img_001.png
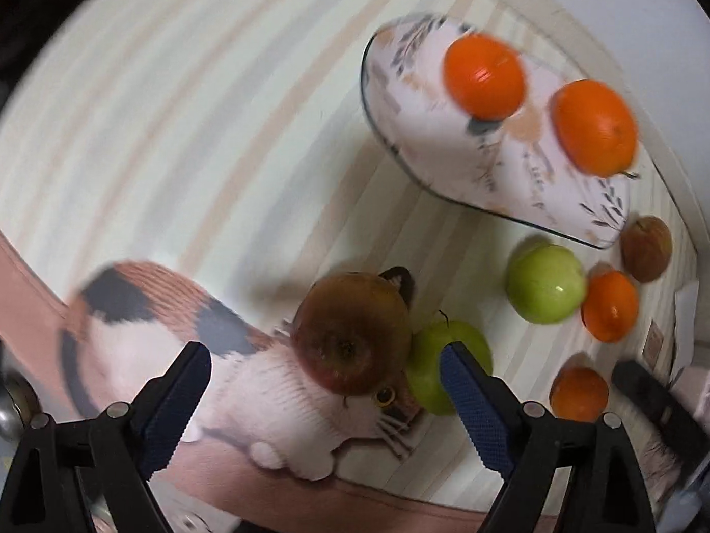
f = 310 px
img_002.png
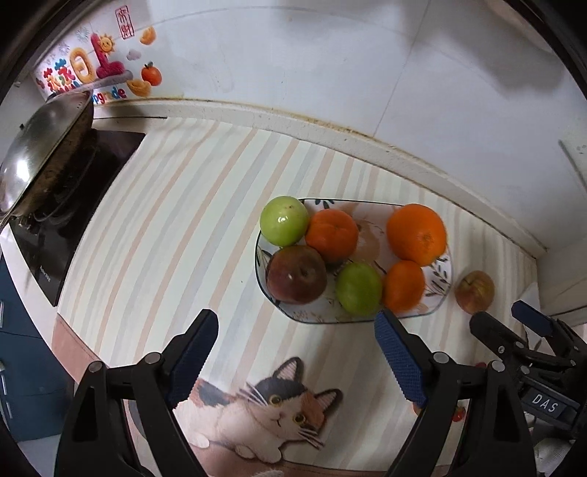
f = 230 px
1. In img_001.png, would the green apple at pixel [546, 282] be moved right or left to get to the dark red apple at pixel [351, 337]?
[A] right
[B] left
B
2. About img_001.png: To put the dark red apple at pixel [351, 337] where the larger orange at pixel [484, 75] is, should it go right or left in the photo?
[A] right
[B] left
A
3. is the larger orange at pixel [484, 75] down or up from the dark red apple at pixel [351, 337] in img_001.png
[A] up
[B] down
A
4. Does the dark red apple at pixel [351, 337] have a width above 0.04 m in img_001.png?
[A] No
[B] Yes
B
